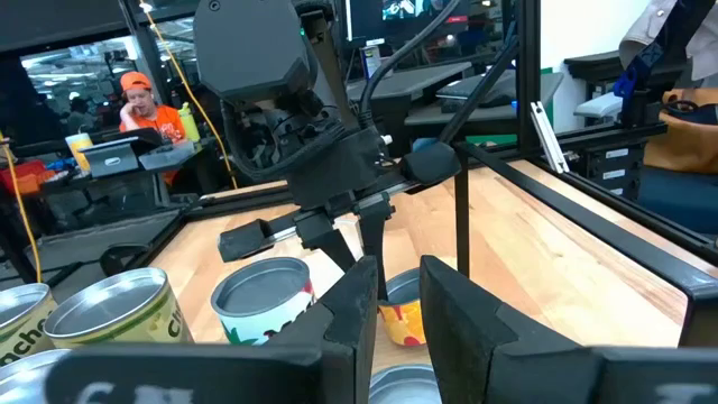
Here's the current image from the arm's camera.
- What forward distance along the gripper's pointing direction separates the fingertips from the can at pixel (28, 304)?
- Approximately 4.6 in.
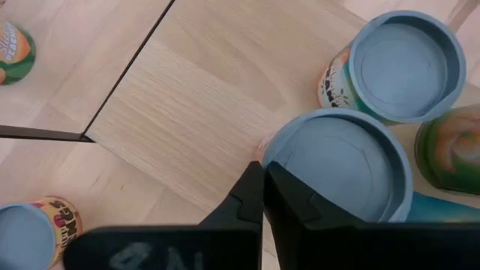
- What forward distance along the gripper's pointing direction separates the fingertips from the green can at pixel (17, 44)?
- Approximately 5.3 in.
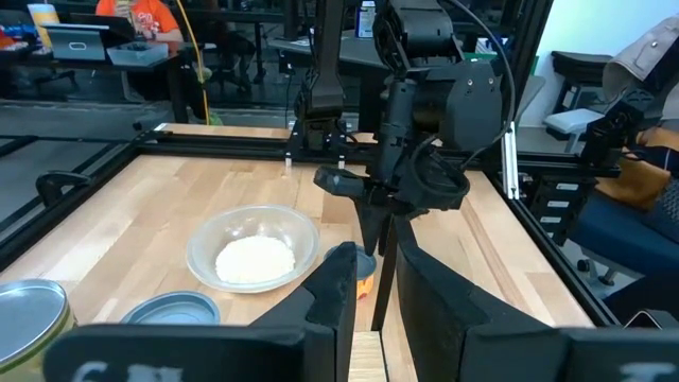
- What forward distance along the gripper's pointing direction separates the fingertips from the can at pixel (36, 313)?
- Approximately 3.0 in.
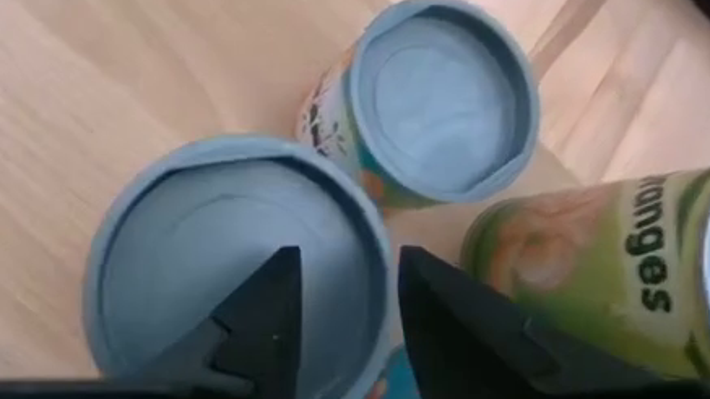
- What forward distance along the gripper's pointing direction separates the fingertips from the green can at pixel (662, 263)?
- Approximately 1.0 in.
